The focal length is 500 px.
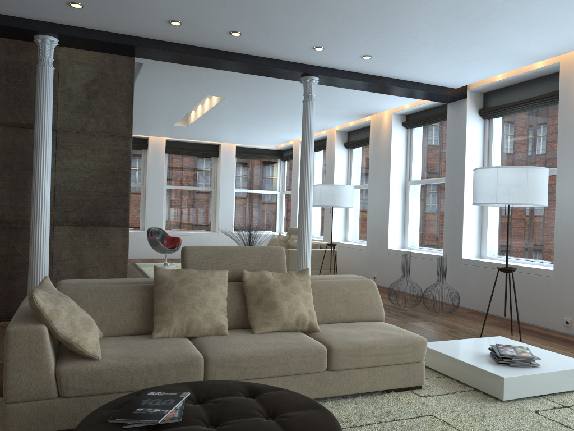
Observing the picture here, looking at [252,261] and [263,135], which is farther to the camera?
[263,135]

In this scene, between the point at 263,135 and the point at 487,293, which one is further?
the point at 263,135

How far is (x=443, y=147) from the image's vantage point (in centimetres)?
786

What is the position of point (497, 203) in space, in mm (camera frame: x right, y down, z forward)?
(2021, -110, 4773)

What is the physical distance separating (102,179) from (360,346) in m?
3.59

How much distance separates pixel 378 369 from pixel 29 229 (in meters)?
3.91

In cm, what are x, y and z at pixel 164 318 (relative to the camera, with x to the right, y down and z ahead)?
(-77, 65, 313)

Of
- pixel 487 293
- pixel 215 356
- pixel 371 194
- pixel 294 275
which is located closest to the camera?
pixel 215 356

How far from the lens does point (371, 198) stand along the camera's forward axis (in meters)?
9.04

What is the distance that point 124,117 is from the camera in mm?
5550

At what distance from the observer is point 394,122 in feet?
28.1

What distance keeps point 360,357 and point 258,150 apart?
1081 cm

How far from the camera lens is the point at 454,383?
3.56 metres

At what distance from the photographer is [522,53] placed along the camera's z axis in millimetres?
5296

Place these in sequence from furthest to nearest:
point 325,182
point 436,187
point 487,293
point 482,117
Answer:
1. point 325,182
2. point 436,187
3. point 482,117
4. point 487,293

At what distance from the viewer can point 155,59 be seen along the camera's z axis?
18.4ft

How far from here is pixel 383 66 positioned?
5923mm

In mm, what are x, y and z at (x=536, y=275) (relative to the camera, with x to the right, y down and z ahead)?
(2887, 692, 5760)

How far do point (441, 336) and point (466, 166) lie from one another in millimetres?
2792

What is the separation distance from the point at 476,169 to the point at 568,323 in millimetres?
2001

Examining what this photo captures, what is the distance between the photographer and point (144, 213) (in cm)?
1253

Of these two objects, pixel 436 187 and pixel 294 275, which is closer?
pixel 294 275

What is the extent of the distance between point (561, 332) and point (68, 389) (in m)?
5.07
